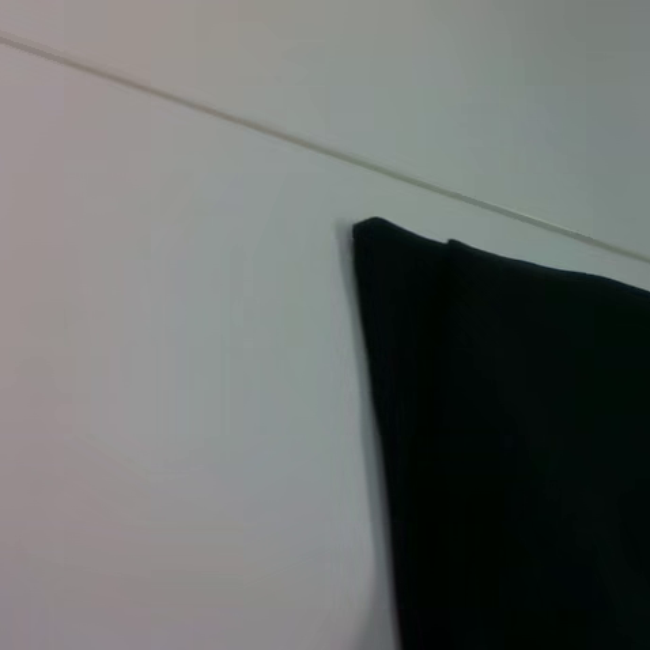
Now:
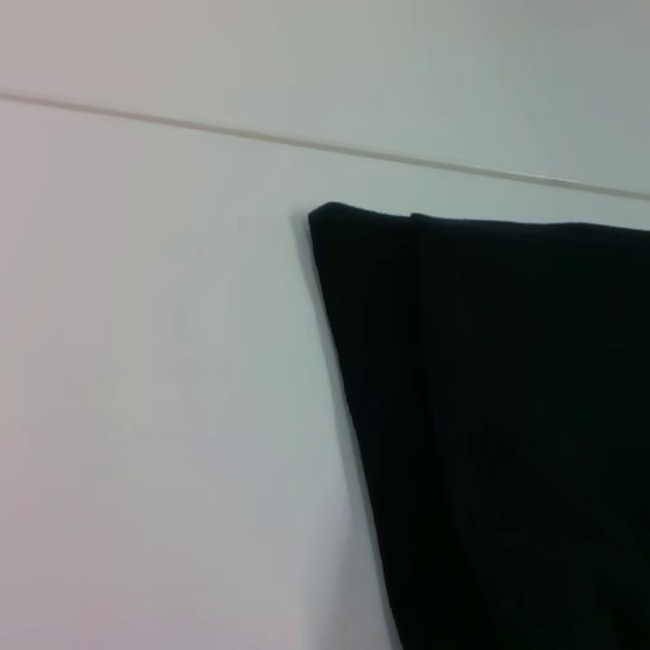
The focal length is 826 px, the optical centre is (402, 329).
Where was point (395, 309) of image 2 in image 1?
[425, 326]
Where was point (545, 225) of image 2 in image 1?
[565, 271]
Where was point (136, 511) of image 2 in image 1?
[175, 476]
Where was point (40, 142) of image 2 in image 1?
[114, 115]
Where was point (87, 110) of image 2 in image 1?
[160, 94]
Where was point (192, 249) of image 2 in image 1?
[245, 240]
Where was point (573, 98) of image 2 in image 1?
[597, 159]
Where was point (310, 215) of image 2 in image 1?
[355, 226]
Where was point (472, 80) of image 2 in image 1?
[509, 127]
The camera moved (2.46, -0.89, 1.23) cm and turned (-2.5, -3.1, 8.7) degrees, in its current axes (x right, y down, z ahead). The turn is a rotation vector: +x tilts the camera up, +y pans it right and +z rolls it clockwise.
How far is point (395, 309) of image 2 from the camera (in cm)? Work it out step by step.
Match in image 1: (425, 326)
Lens distortion: small
Without the rotation = (425, 326) rotated by (2.5, 3.1, -8.7) degrees = (466, 283)
Shift in x = 466 - 395 = 71 px
Pixels from centre = 466 - 402 = 64 px
Depth = (focal length · move right - pixels from centre · move ahead) / shift = (826 · 2.46 - 64 · 1.23) / 71 = (2031.96 - 78.72) / 71 = 1953.24 / 71 = 27.5 cm
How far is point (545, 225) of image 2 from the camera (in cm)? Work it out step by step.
Match in image 1: (565, 271)
Lens distortion: small
Without the rotation = (565, 271) rotated by (2.5, 3.1, -8.7) degrees = (599, 206)
Shift in x = 599 - 545 = 54 px
Pixels from centre = 599 - 402 = 197 px
Depth = (focal length · move right - pixels from centre · move ahead) / shift = (826 · 2.46 - 197 · 1.23) / 54 = (2031.96 - 242.31) / 54 = 1789.65 / 54 = 33.1 cm
